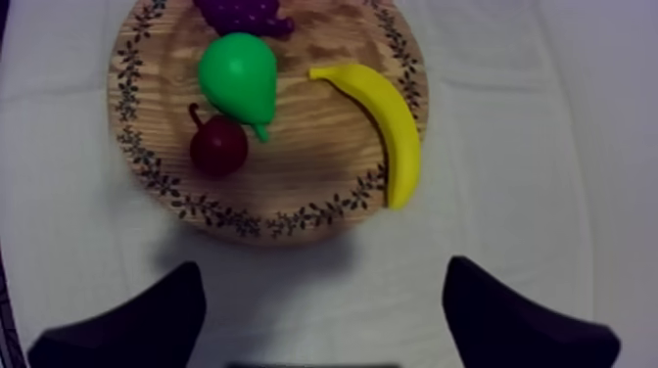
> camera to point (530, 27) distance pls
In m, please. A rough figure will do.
About 0.44 m
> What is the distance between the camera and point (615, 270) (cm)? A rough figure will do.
About 43 cm
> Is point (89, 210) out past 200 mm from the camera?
Yes
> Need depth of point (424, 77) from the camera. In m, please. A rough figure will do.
About 0.37 m
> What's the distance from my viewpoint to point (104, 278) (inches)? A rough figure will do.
About 11 in
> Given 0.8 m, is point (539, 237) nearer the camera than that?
Yes
